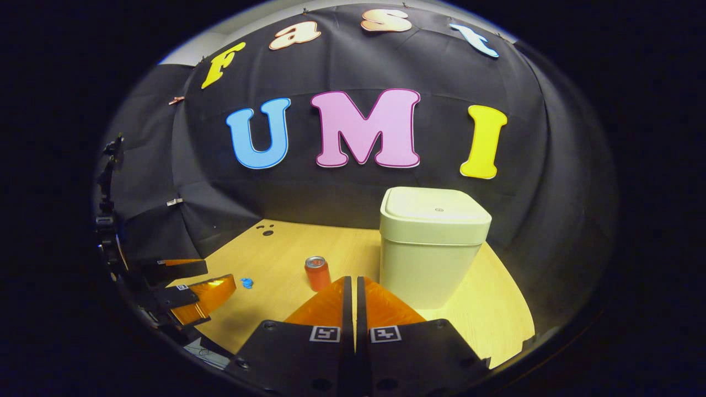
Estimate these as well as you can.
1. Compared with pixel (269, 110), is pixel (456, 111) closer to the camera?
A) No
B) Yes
B
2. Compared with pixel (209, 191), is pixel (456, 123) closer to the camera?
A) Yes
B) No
A
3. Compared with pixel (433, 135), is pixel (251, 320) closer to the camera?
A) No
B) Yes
B
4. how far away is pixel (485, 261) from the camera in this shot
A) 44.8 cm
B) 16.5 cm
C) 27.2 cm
A
